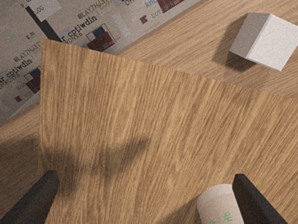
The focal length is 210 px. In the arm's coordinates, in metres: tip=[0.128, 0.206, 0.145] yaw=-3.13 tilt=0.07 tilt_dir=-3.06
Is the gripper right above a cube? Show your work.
Cube: pixel (266, 40)
Spot straight below the gripper: (141, 111)
Gap right in the picture ≈ 0.090 m
Gap up in the picture ≈ 0.074 m
Picture right, in the arm's axes = (cos(yaw), sin(yaw)) = (cos(-3.13), sin(-3.13)) = (-1.000, -0.012)
Picture up, in the arm's axes = (-sin(yaw), cos(yaw)) = (0.012, -1.000)
Move = gap right * picture right + gap up * picture up = 0.090 * (-1.000, -0.012) + 0.074 * (0.012, -1.000) = (-0.089, -0.075) m
Target = tip + move = (0.128, 0.206) + (-0.089, -0.075) = (0.039, 0.131) m
Distance to move = sqrt((-0.089)^2 + (-0.075)^2) = 0.116 m
Lined up (within 0.02 m)? 0.116 >= 0.02, so no
